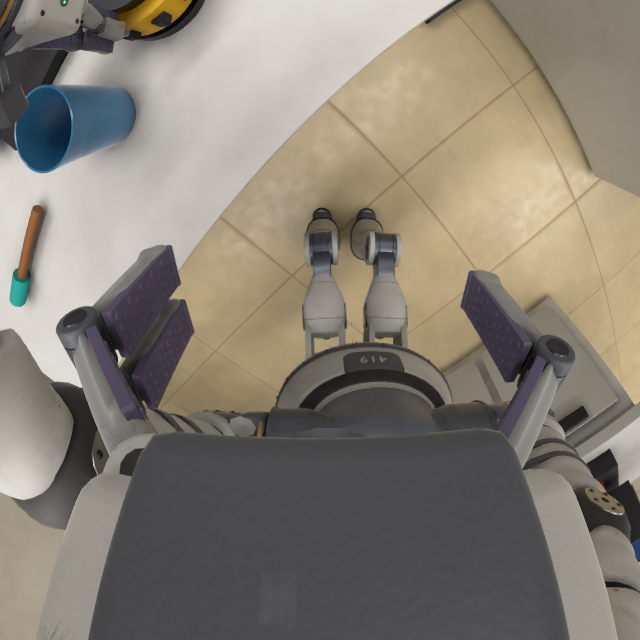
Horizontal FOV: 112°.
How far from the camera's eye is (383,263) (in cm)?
82.4

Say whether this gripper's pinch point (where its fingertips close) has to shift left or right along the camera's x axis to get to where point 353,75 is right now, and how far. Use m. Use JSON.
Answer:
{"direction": "right", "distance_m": 0.035}

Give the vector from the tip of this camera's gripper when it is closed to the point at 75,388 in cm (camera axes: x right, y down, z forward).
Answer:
(-13.7, 5.1, 1.2)

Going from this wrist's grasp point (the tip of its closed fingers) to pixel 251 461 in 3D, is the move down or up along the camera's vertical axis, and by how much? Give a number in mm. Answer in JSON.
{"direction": "down", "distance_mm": 23}

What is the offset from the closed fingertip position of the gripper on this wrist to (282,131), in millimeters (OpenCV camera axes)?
(-44, -200, 194)

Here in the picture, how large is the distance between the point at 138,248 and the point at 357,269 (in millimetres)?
1024

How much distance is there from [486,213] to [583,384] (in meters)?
0.798

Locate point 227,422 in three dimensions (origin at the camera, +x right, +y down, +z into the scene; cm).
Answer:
(-10.9, 12.1, 36.3)

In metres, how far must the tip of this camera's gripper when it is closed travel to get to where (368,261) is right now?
0.745

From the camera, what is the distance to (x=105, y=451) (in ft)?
0.438

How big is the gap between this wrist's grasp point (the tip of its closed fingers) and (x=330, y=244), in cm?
72.1

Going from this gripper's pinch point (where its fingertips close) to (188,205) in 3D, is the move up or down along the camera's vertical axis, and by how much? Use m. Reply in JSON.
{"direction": "up", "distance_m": 0.132}

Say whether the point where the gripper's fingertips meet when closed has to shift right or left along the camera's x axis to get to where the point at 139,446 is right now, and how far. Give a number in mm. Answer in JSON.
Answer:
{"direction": "left", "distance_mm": 32}

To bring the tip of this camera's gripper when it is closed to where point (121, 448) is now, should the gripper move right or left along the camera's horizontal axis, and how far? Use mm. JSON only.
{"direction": "left", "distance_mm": 36}

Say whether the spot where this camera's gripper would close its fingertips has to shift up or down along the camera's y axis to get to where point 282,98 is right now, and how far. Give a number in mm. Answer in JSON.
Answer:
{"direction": "up", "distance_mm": 231}

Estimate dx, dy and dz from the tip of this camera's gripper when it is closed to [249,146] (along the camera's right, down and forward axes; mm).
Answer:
(-83, -187, 204)

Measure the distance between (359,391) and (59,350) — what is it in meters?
0.609

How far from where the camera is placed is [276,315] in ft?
4.860

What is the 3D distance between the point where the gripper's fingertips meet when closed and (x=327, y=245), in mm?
722

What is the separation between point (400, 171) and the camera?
1094mm
